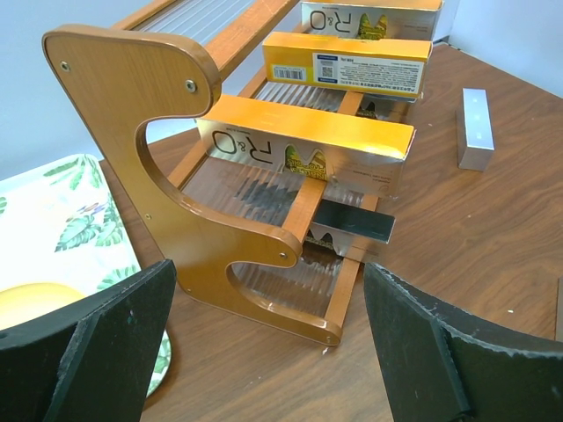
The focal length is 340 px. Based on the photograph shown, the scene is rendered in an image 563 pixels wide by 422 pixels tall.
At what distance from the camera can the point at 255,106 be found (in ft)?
1.001

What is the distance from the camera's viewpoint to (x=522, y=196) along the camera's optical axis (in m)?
0.487

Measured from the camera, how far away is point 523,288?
0.395 meters

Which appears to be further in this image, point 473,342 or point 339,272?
point 339,272

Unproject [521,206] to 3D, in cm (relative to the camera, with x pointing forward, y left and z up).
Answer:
(47.6, -32.9, 1.1)

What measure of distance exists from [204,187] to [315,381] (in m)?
0.232

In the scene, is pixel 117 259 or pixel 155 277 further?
pixel 117 259

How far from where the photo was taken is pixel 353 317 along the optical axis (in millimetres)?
386

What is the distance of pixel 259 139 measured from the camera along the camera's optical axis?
29.4cm

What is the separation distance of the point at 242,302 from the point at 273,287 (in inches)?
2.21

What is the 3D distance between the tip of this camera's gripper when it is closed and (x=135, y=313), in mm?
58

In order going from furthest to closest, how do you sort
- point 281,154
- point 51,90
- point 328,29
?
1. point 51,90
2. point 328,29
3. point 281,154

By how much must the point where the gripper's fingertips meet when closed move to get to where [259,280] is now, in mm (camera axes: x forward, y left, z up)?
(269, 25, -57)

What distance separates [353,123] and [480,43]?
738mm

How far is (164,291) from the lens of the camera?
0.132m

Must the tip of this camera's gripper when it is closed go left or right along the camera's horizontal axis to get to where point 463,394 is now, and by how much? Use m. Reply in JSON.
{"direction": "right", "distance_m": 0.044}

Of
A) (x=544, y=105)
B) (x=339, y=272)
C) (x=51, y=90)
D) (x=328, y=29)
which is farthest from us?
(x=544, y=105)

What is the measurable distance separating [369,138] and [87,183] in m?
0.485

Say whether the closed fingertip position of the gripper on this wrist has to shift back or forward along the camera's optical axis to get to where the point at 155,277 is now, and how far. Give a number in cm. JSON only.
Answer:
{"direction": "back", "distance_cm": 2.5}

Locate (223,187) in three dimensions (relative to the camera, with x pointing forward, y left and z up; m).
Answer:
(0.407, 0.076, 0.031)

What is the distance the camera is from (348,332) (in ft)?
1.230

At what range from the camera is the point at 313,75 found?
15.78 inches

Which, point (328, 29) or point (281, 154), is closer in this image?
point (281, 154)

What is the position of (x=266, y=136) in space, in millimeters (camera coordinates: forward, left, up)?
(288, 18, 65)

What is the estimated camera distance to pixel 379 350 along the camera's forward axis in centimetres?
12.5

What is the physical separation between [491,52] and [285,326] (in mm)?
806

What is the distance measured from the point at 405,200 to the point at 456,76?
1.286ft
